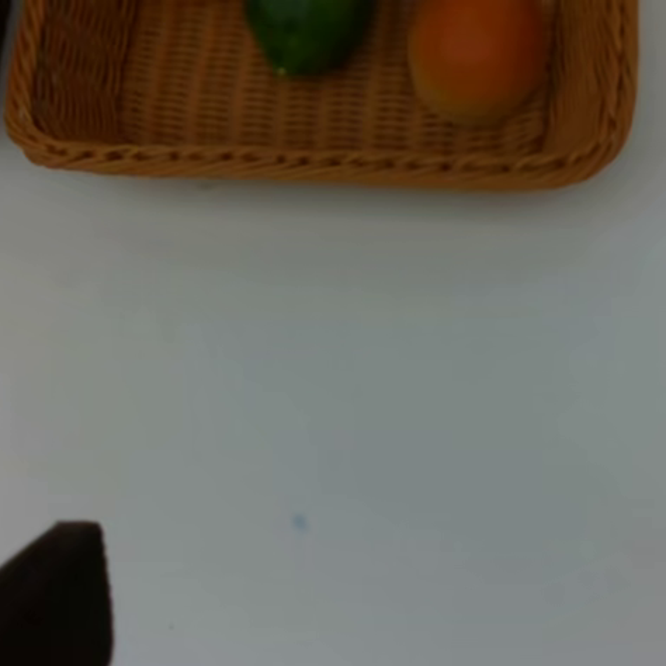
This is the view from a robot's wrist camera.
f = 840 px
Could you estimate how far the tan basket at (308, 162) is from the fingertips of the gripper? around 290 millimeters
